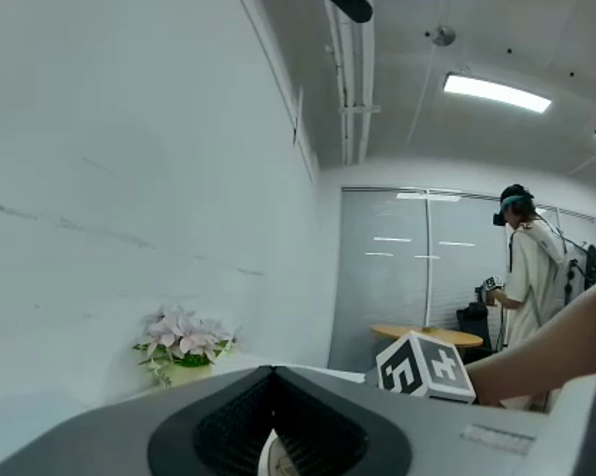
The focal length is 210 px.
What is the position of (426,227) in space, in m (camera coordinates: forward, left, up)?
(2.475, -1.539, 0.146)

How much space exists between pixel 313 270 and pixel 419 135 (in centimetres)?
234.3

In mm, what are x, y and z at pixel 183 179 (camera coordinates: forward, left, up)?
(476, 270, 148)

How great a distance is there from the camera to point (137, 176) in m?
0.346

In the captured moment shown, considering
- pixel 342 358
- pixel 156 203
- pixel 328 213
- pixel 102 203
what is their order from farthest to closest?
1. pixel 328 213
2. pixel 342 358
3. pixel 156 203
4. pixel 102 203

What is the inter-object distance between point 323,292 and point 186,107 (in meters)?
2.240

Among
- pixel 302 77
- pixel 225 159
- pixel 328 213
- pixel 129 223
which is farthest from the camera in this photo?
pixel 328 213

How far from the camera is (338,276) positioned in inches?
97.95

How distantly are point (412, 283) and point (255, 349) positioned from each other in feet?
6.921

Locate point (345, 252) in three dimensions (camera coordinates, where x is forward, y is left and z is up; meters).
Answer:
(2.546, -0.555, -0.162)

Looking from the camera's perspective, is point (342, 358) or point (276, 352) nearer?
point (276, 352)

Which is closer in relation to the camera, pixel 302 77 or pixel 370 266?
pixel 302 77

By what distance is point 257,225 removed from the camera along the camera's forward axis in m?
0.923

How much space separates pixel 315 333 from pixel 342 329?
0.316 meters

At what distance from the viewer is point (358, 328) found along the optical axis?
2.322 meters

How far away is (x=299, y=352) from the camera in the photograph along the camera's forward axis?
180.4 cm

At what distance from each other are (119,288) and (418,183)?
3.021 metres

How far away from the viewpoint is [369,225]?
2.585 m

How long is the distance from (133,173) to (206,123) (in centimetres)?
30.2

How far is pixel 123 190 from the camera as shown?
0.316m

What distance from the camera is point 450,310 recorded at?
2218 mm

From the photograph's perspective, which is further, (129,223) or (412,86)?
(412,86)

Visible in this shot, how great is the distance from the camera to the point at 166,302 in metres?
0.414
